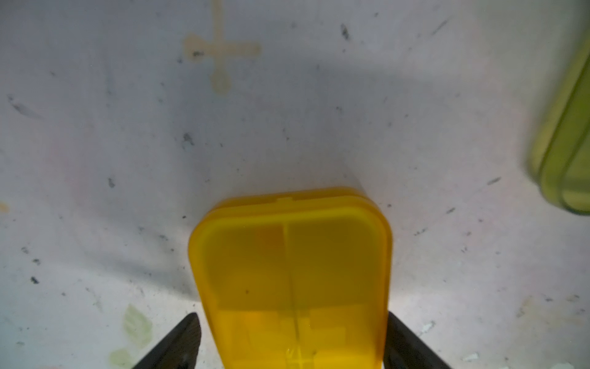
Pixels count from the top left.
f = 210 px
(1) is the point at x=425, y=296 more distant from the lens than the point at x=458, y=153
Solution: Yes.
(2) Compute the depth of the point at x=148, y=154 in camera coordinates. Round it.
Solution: 0.08 m.
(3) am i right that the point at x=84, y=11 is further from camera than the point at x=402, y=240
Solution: No.
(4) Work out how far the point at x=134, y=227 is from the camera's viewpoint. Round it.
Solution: 0.09 m.
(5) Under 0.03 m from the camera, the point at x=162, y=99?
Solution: No.
